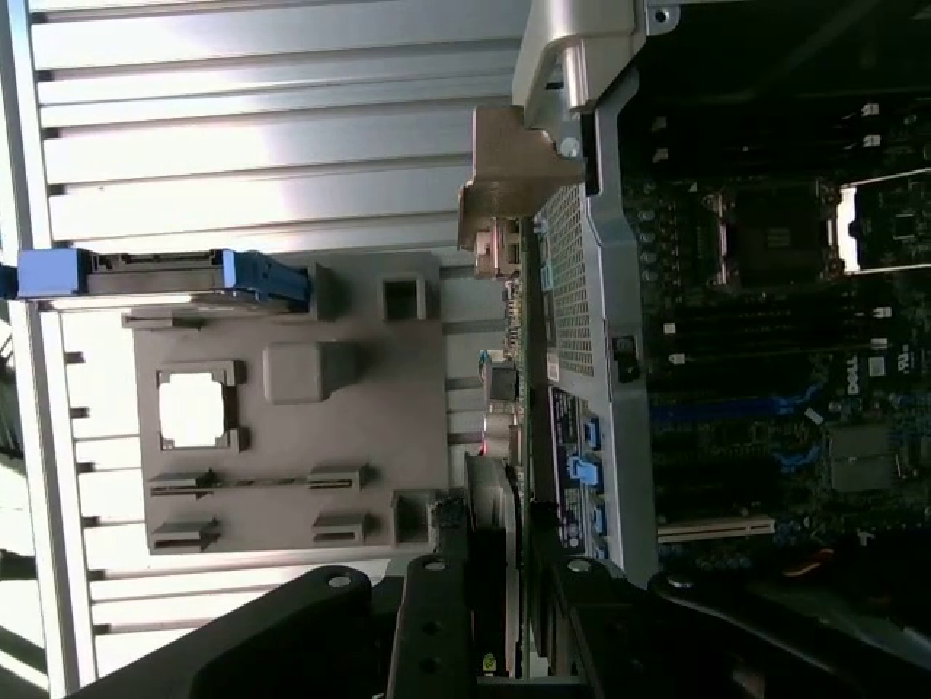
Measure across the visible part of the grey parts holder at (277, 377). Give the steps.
Real size ≈ 21.5 cm
Opposite edges: (140, 412), (444, 400)
Size in pixels = √((444 - 140)² + (412 - 400)²) = 304 px
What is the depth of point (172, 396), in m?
0.388
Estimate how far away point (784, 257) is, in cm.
39.3
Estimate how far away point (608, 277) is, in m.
0.244
